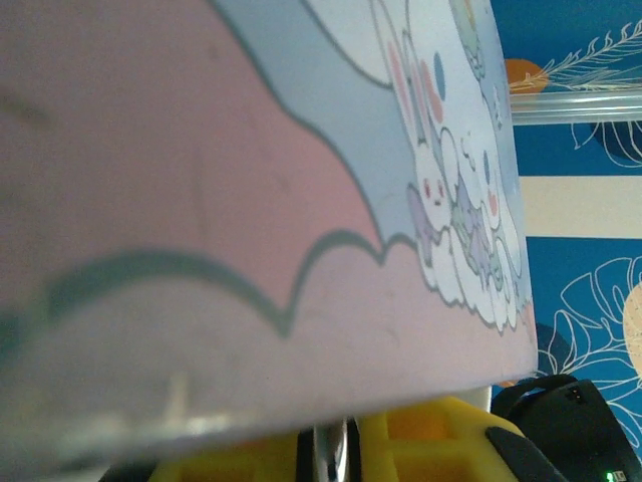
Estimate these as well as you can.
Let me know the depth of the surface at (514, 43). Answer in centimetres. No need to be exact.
57 cm.
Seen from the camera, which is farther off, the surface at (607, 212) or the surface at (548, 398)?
The surface at (607, 212).
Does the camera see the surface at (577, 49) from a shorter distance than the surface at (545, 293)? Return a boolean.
True
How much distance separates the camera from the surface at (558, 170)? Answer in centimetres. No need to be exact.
70 cm.
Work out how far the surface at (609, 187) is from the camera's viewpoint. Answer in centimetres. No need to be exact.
68 cm.
